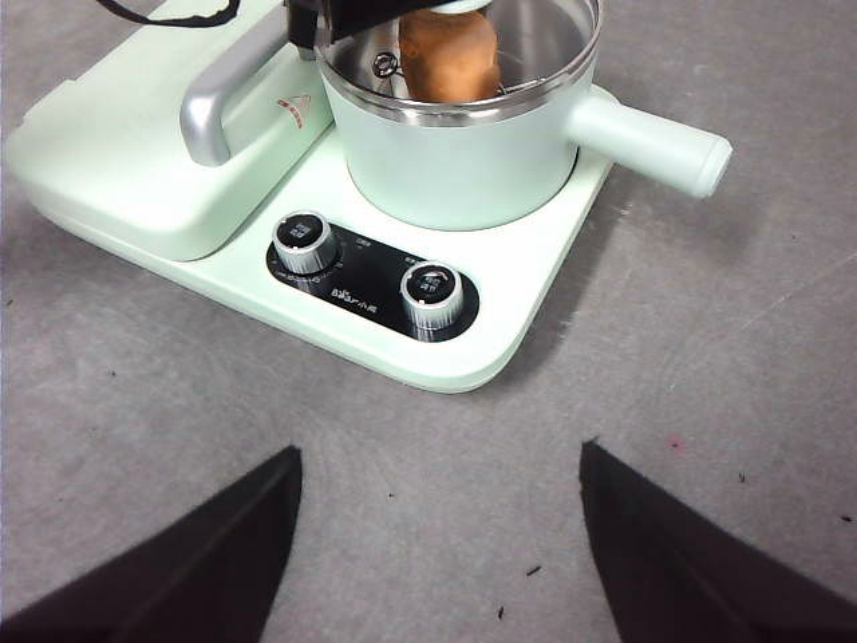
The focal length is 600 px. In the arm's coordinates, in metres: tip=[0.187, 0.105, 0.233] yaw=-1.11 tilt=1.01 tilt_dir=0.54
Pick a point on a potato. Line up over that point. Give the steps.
Potato: pixel (450, 52)
Going straight down, the gripper lands: below the image
Offset right in the image ~ -0.004 m
Offset up in the image ~ 0.258 m
Image right, in the arm's axes = (cos(yaw), sin(yaw)) = (cos(-1.11), sin(-1.11)) = (0.445, -0.896)
Image up, in the arm's axes = (-sin(yaw), cos(yaw)) = (0.896, 0.445)
Move = offset right * image right + offset up * image up = -0.004 * (0.445, -0.896) + 0.258 * (0.896, 0.445) = (0.229, 0.118) m
Goal = tip + move = (0.187, 0.105) + (0.229, 0.118) = (0.416, 0.223) m
Length of the move = sqrt(0.229**2 + 0.118**2) = 0.258 m
Lined up already (within 0.02 m)? 0.258 >= 0.02, so no
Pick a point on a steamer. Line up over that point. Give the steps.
Steamer: pixel (461, 162)
Going straight down, the gripper lands: below the image
Offset right in the image ~ -0.001 m
Offset up in the image ~ 0.208 m
Image right, in the arm's axes = (cos(yaw), sin(yaw)) = (cos(-1.11), sin(-1.11)) = (0.445, -0.896)
Image up, in the arm's axes = (-sin(yaw), cos(yaw)) = (0.896, 0.445)
Move = offset right * image right + offset up * image up = -0.001 * (0.445, -0.896) + 0.208 * (0.896, 0.445) = (0.186, 0.093) m
Goal = tip + move = (0.187, 0.105) + (0.186, 0.093) = (0.373, 0.198) m
Length of the move = sqrt(0.186**2 + 0.093**2) = 0.208 m
Lined up already (within 0.02 m)? 0.208 >= 0.02, so no
